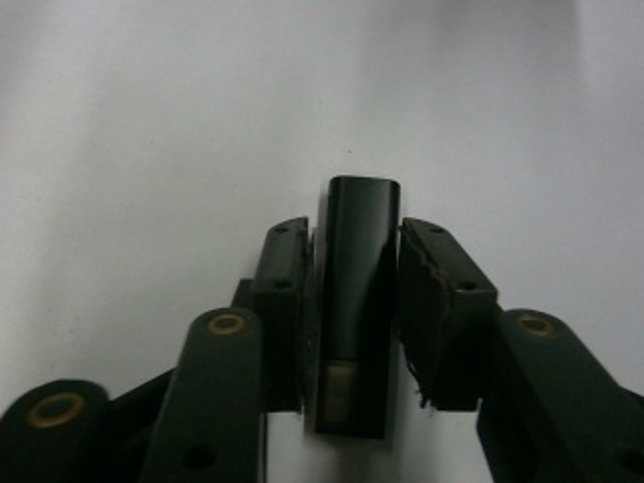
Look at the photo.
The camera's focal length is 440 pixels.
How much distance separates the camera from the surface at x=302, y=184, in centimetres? 12.2 centimetres
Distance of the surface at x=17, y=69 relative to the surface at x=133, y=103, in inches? 1.5 inches
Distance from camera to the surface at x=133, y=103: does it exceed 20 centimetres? nope
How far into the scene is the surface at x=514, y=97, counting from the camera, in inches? 5.2 inches
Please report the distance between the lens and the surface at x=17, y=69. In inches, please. 5.1 inches
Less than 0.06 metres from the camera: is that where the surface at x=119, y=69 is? nope
